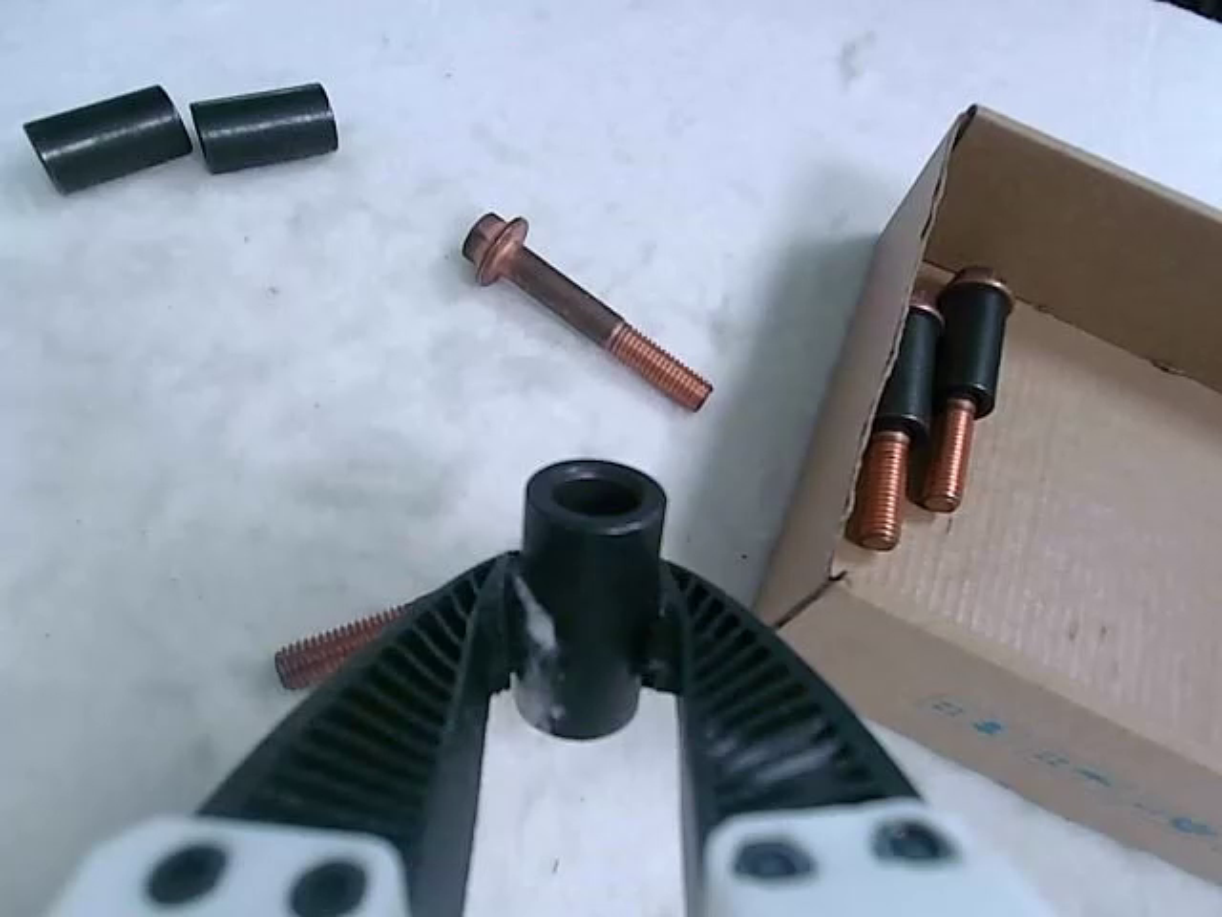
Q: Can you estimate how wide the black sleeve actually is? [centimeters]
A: 2.1 cm.
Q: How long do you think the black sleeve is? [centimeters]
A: 4.2 cm.
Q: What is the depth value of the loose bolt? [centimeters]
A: 22.5 cm.
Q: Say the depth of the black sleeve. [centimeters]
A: 11.9 cm.
